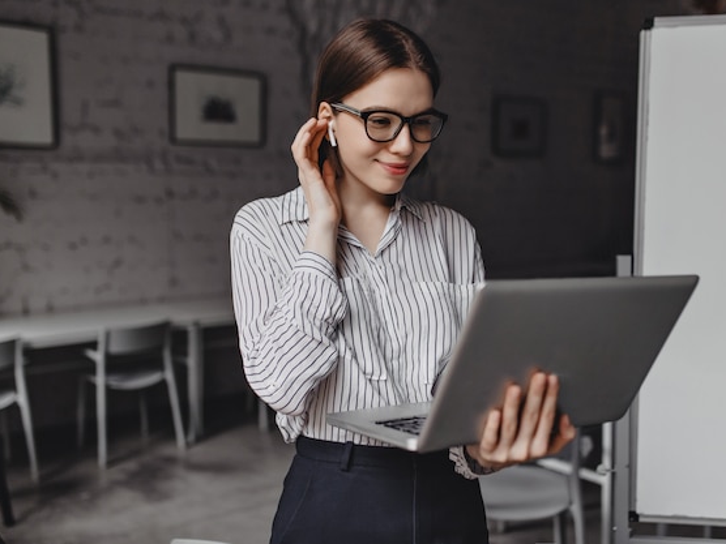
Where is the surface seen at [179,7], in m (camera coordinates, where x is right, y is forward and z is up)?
(-1.20, 5.20, 1.74)

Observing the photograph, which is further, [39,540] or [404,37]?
[39,540]

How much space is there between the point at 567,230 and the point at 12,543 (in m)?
5.55

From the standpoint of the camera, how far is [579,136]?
7.44 meters

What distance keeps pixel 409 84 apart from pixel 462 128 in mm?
5756

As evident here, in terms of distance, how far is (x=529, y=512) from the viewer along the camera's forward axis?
7.87ft

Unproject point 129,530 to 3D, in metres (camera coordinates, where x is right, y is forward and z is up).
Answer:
(-1.00, 3.40, -1.11)

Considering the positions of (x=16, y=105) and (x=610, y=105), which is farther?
(x=610, y=105)

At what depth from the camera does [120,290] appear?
509 cm

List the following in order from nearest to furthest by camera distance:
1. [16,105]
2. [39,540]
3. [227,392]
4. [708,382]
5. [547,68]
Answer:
[708,382], [39,540], [16,105], [227,392], [547,68]

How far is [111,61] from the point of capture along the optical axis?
195 inches

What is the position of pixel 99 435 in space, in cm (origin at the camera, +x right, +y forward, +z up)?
(-141, 425, -87)

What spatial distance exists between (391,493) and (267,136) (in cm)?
472

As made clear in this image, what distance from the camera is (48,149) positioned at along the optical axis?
15.7ft

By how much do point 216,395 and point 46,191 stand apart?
1797 mm

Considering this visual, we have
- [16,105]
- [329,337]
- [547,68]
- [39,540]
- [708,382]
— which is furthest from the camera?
[547,68]

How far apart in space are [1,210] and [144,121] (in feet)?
3.42

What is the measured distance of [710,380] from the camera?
1.81m

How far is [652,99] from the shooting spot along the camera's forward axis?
1.83m

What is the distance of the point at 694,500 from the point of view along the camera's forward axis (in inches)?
71.9

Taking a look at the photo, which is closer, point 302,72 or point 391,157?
point 391,157

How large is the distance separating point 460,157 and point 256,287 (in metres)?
5.76

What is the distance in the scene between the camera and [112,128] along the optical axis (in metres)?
5.00
